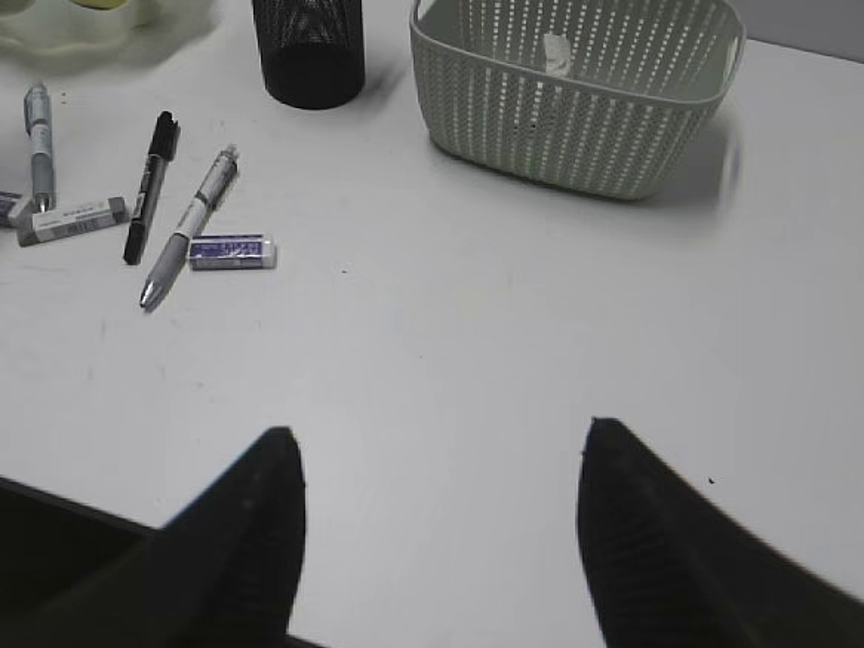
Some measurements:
Left or right of the gripper: the basket at pixel [577, 95]? Tell me briefly.
Right, that's it.
What distance is the basket at pixel [577, 95] from the camera at? Tell me briefly.
Somewhere near 16.8 in.
